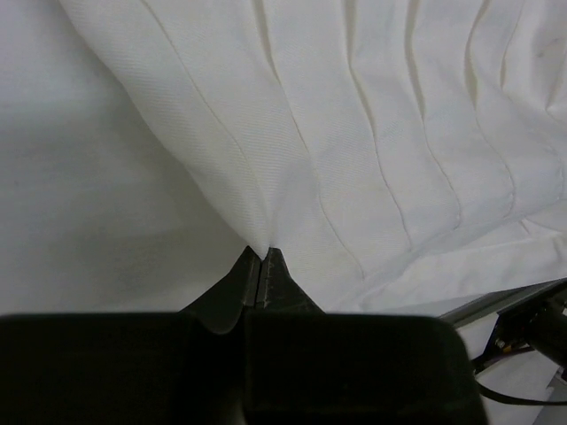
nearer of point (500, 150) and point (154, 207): point (154, 207)
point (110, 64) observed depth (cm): 13.1
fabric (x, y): (353, 150)
